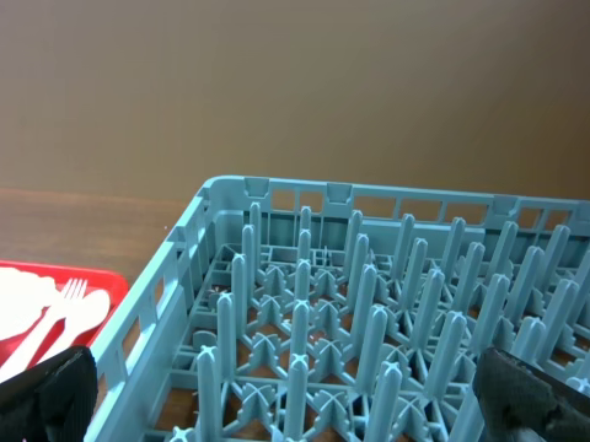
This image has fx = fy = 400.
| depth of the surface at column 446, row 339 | 297 mm. |
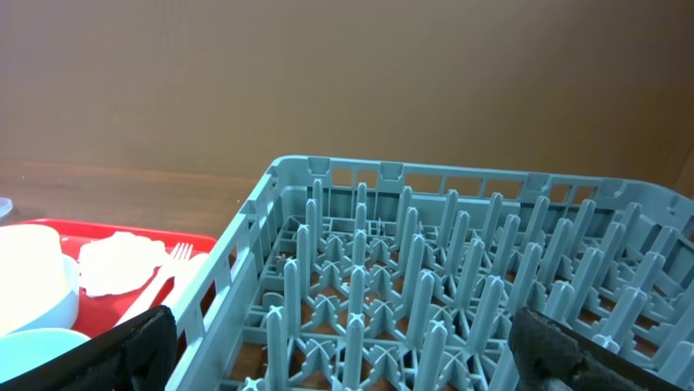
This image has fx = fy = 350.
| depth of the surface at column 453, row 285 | 384 mm. |
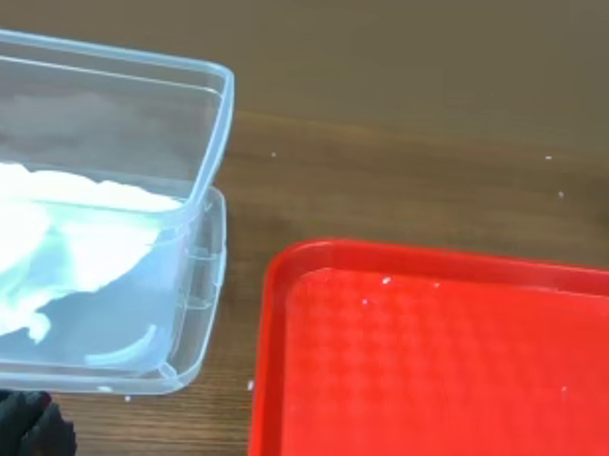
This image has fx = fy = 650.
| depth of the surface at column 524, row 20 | 561 mm. |
